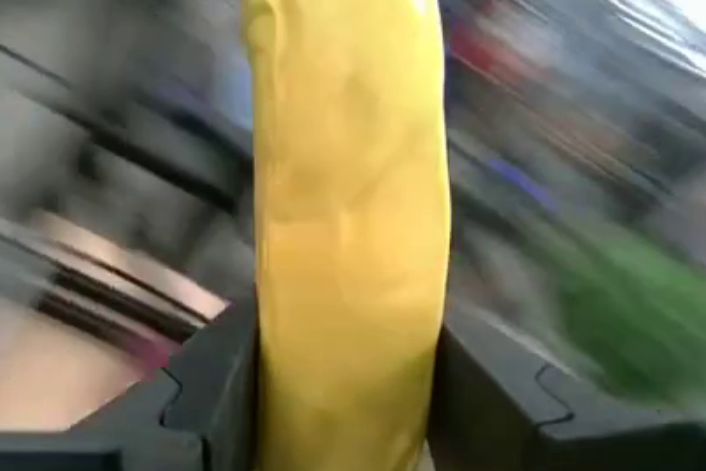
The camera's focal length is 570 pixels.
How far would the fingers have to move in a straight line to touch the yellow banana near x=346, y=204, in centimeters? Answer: 3.5
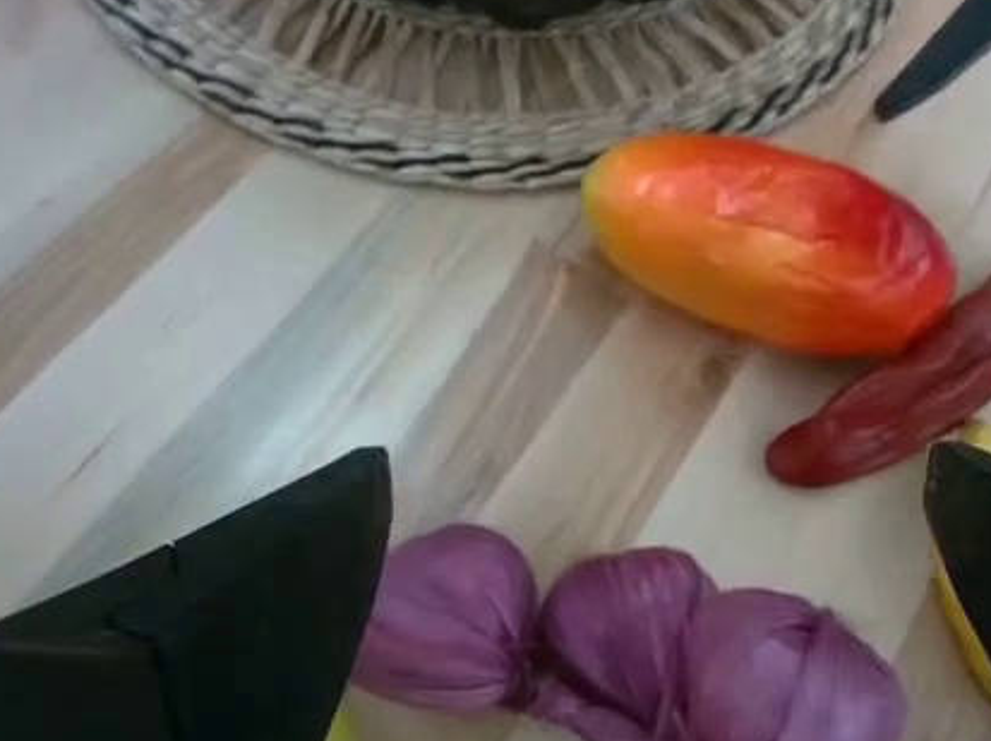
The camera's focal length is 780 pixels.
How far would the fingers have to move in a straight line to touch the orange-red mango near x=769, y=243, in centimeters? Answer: 13.1
